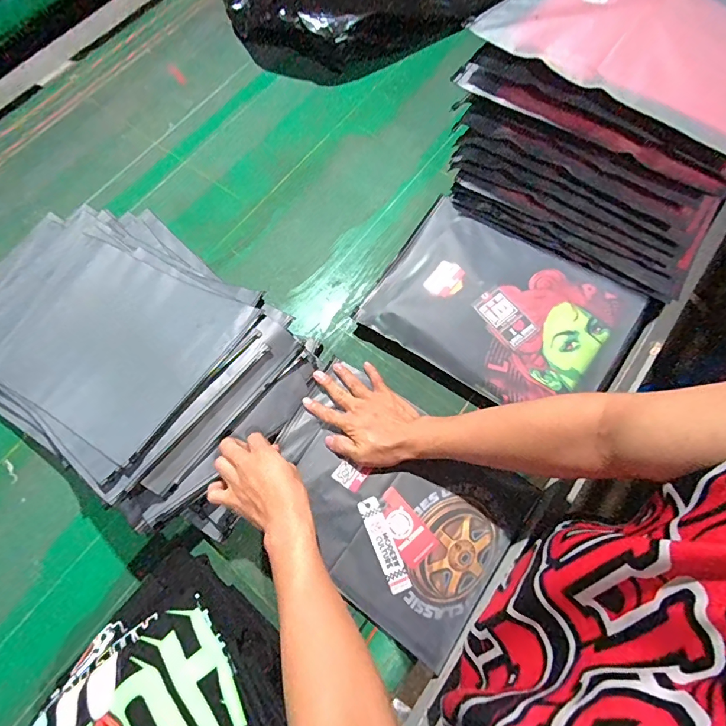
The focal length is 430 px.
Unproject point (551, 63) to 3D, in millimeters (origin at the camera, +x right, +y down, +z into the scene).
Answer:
(207, -329, 471)

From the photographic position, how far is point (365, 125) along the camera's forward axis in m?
0.823

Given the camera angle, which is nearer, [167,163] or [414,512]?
[414,512]

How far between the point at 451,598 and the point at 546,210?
1.745ft

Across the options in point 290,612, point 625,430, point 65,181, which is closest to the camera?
point 625,430

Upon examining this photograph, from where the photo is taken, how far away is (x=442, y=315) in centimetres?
61.9

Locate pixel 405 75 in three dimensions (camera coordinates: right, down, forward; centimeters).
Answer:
(8.3, -55.5, 82.7)

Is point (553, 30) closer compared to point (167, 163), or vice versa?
point (553, 30)

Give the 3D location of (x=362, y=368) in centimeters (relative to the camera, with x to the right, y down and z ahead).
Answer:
(0.0, 0.8, 64.4)

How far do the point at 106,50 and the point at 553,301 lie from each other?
1.130 meters

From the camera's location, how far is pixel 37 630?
0.552 meters

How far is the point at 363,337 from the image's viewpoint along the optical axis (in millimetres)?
658

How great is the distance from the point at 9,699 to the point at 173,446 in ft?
1.206

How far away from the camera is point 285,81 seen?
0.837 metres

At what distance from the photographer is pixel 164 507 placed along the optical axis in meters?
0.520

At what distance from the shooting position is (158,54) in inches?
36.97

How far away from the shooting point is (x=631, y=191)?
52.1 centimetres

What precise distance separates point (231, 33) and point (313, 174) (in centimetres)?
44.9

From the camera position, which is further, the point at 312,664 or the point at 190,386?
the point at 190,386

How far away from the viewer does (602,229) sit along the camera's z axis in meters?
0.582

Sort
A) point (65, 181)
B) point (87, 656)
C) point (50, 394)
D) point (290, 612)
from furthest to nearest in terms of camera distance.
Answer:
point (65, 181) > point (50, 394) > point (87, 656) > point (290, 612)

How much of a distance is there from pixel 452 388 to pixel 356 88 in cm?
63.2

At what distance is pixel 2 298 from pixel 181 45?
669mm
